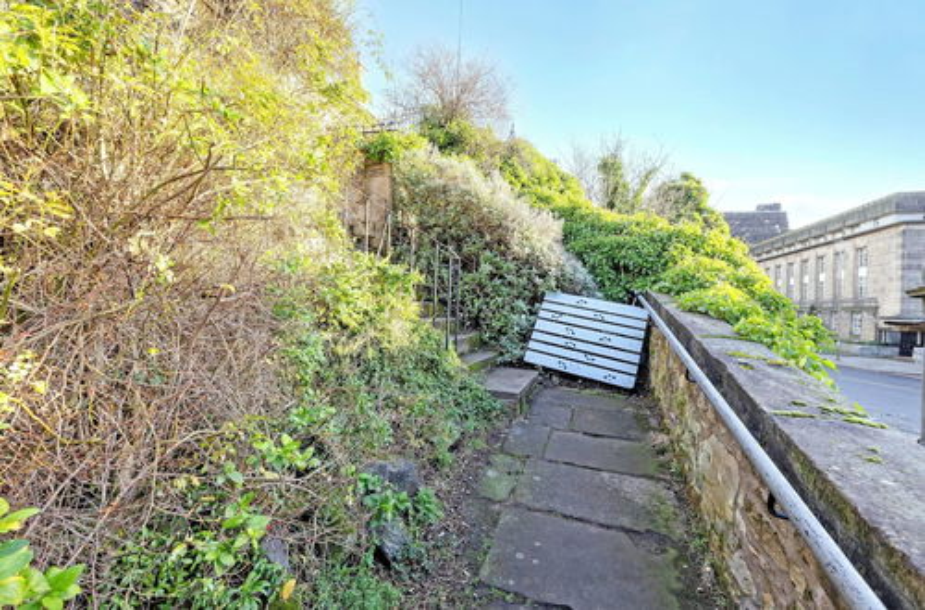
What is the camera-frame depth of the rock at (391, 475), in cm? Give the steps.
Opposite edges: (370, 463), (418, 490)
Actual size across the line of sight ≈ 28.7 cm
Apparent size = √((418 − 370)² + (490 − 463)²) = 55 px
Focal length ≈ 390 px
Depth = focal length × actual size ÷ apparent size = 390 × 28.7 ÷ 55 = 203.5 cm
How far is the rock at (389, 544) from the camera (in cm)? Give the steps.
Opposite edges: (391, 519), (391, 565)
Actual size across the line of sight ≈ 20.1 cm
Apparent size = 565 − 519 = 46 px
Depth = focal length × actual size ÷ apparent size = 390 × 20.1 ÷ 46 = 170.4 cm
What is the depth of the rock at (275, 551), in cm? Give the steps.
Opposite edges: (263, 538), (291, 570)
Actual size across the line of sight ≈ 15.1 cm
Apparent size = √((291 − 263)² + (570 − 538)²) = 43 px
Depth = focal length × actual size ÷ apparent size = 390 × 15.1 ÷ 43 = 137.0 cm
